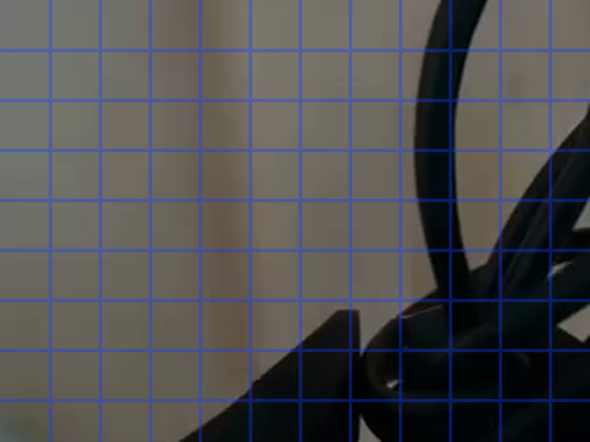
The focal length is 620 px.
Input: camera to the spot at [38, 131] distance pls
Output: 7.8 inches
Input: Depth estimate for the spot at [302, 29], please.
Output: 7.3 inches
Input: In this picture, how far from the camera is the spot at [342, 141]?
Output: 7.4 inches
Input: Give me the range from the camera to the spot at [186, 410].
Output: 7.9 inches
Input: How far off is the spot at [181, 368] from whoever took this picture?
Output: 7.9 inches
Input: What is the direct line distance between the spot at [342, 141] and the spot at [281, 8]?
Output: 1.7 inches
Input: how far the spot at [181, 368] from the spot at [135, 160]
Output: 2.6 inches
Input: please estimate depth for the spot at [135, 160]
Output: 7.7 inches
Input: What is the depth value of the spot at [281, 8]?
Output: 7.3 inches
